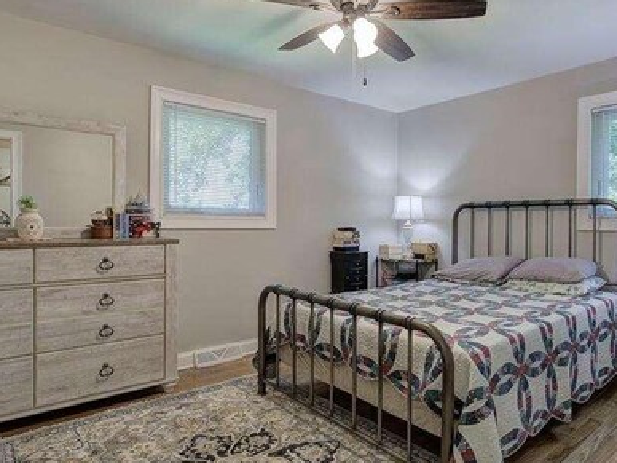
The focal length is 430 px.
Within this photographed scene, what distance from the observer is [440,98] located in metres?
4.34

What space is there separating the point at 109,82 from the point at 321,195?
2046 millimetres

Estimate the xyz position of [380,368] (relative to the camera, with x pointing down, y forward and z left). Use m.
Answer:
(0.65, 2.03, -0.36)

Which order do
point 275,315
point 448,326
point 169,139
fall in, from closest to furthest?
point 448,326, point 275,315, point 169,139

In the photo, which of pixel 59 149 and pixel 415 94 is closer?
pixel 59 149

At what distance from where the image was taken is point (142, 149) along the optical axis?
3.48 m

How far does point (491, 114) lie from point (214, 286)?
3.05m

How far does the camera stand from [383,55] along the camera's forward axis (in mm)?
3281

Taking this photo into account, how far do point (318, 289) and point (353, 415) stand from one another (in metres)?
2.25

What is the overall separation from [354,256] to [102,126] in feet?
8.05

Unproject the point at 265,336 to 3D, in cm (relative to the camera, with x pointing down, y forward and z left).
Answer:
(69, 292, 26)

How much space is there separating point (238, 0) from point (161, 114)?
127 cm

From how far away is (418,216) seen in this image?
458 cm

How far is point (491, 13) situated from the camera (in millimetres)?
2520

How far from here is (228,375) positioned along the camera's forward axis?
338 centimetres

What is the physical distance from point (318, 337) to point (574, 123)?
277 cm

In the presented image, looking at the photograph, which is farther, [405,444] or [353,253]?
[353,253]

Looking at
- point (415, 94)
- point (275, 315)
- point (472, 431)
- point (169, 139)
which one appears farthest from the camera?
point (415, 94)

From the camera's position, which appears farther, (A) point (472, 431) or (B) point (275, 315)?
(B) point (275, 315)

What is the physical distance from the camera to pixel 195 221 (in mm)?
3698

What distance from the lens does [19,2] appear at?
285cm

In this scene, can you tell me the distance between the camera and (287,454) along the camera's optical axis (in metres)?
2.16

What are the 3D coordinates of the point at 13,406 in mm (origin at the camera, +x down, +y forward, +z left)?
(968, 2639, 1603)
